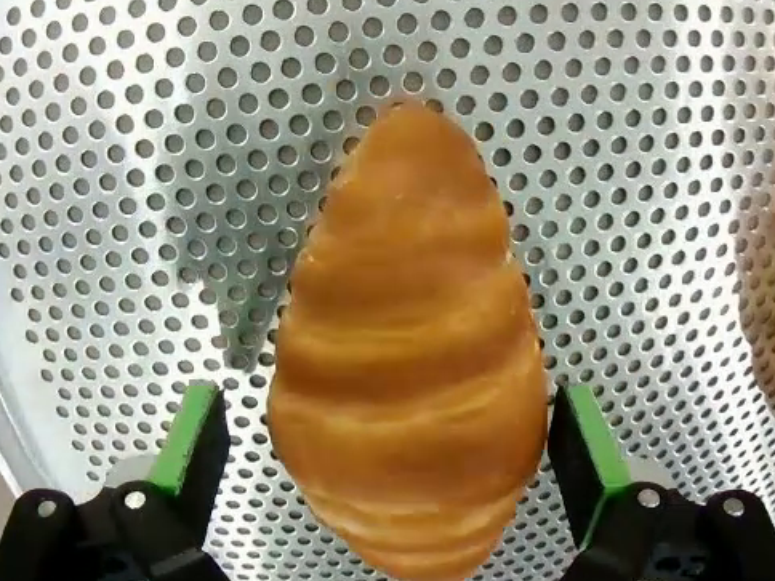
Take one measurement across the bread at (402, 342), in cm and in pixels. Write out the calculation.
Actual size ~ 6.1 cm
Opposite edges: (285, 315), (544, 376)
Size in the image = sqrt((544 - 285)**2 + (376 - 315)**2) = 266 px
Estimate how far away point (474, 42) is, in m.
0.134
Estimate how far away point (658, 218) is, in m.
0.154
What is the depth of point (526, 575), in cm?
19.9
